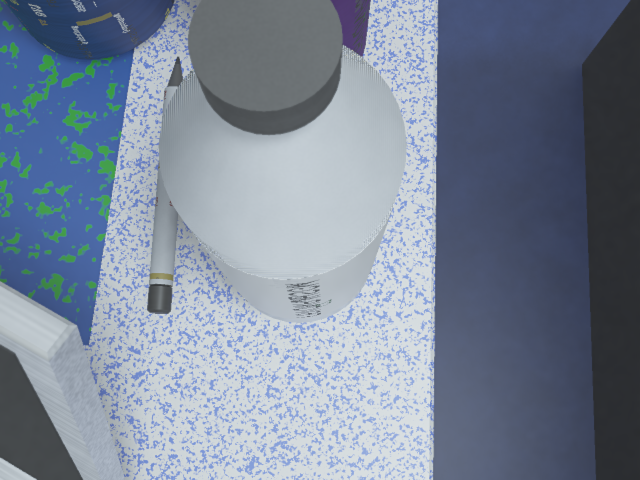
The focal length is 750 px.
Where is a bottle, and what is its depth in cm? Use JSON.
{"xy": [287, 173], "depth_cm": 17.2}
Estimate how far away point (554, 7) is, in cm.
126.5
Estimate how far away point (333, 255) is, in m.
0.199
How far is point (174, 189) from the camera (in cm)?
19.8
